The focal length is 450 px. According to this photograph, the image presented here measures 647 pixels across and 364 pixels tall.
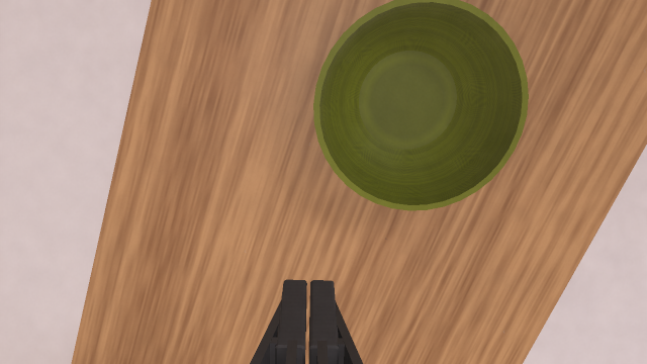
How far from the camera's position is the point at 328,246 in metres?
0.283

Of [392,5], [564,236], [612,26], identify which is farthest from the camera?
[564,236]

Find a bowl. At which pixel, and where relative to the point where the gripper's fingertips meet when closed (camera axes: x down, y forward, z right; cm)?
(421, 103), offset (-8.3, 11.0, 5.9)

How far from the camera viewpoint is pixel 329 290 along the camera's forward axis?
0.134 meters

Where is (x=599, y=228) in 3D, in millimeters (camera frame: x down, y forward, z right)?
(28, 280, 171)

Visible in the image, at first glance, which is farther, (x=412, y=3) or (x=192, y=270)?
(x=192, y=270)

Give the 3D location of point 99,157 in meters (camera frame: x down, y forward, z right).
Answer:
(-0.015, 0.266, -0.131)

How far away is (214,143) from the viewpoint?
0.864 feet

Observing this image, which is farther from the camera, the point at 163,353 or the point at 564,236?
the point at 163,353

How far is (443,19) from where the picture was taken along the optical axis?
223mm

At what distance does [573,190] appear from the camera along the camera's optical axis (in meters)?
0.272

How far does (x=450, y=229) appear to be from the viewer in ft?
0.916

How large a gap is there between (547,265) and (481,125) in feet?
0.357

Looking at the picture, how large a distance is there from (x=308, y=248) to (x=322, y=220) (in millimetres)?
20

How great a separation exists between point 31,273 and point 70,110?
0.365 ft

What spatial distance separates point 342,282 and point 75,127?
18.4 centimetres

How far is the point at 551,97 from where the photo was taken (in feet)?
0.840

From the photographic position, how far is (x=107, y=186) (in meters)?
0.272
